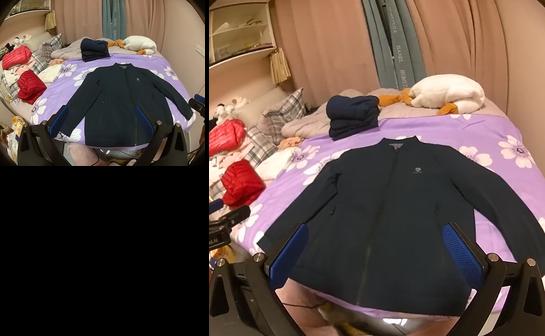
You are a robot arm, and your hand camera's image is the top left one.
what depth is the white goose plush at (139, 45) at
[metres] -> 0.819 m
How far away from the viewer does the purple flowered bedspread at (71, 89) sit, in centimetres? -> 53.5 cm
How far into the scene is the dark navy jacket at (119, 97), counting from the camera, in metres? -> 0.457 m
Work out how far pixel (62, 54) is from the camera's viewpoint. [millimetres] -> 897 mm
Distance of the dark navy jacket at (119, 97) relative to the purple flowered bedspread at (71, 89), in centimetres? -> 33.2 cm
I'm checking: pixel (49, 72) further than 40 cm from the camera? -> Yes
